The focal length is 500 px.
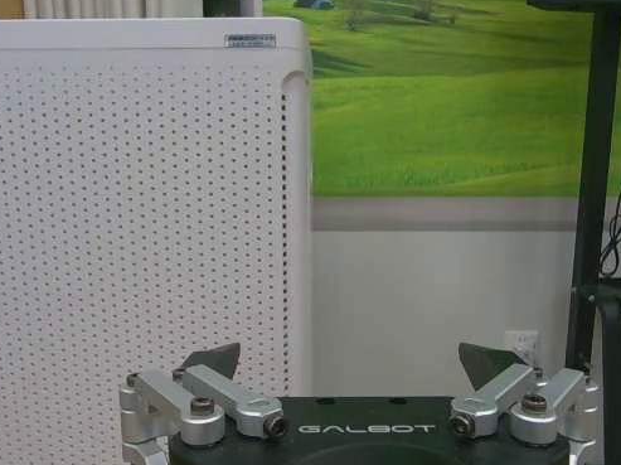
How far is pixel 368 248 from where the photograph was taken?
1243 millimetres

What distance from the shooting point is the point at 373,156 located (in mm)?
1209

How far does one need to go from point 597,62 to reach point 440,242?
51.4cm

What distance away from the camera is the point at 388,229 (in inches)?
48.51

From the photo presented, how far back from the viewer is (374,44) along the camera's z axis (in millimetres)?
1172

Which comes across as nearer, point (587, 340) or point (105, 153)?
point (105, 153)

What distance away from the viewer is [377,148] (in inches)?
47.46

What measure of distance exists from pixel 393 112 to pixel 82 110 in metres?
0.716

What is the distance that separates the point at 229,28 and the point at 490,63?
72.2 cm

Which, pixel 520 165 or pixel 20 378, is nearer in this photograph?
pixel 20 378

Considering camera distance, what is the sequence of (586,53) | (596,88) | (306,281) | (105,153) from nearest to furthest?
(105,153) < (306,281) < (596,88) < (586,53)

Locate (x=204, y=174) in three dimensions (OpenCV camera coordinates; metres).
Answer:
(-0.150, -0.082, 0.715)

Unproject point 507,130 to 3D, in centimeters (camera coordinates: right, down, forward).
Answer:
(46.9, -24.4, 117.5)

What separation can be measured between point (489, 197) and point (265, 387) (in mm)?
746

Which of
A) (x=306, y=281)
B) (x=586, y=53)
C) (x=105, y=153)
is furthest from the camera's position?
(x=586, y=53)

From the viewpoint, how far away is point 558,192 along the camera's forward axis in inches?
46.68

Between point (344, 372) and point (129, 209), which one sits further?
point (344, 372)

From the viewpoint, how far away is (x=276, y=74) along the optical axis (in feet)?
2.259

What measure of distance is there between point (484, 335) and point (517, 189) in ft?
1.235

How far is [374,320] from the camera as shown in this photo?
1270 millimetres

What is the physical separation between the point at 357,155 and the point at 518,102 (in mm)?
400

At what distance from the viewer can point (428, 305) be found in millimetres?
1252

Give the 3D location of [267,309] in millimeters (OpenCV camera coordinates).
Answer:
(-63, 114, 737)
